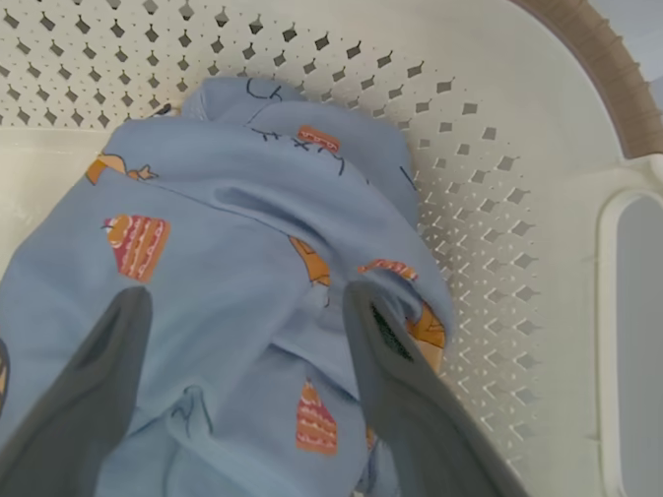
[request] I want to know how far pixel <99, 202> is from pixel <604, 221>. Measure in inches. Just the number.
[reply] 6
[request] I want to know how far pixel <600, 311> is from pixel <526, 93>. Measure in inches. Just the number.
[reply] 3
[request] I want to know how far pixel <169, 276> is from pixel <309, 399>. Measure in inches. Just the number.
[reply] 2
